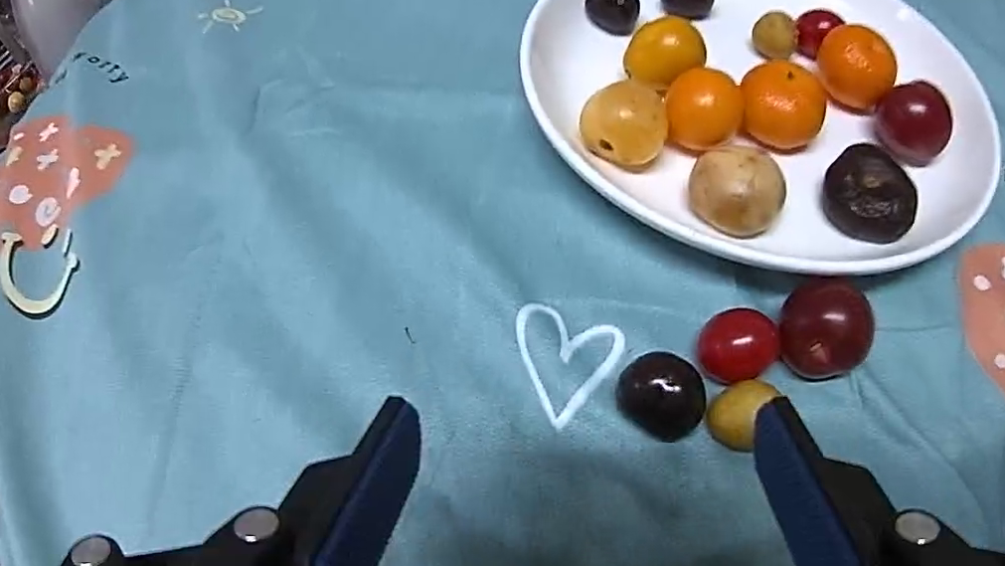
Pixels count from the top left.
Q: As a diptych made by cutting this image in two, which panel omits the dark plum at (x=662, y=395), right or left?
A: left
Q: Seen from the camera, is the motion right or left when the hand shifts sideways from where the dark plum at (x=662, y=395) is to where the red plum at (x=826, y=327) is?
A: right
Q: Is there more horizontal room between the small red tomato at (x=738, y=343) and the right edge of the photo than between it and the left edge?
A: no
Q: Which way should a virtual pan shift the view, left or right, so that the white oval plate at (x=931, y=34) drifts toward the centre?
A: right
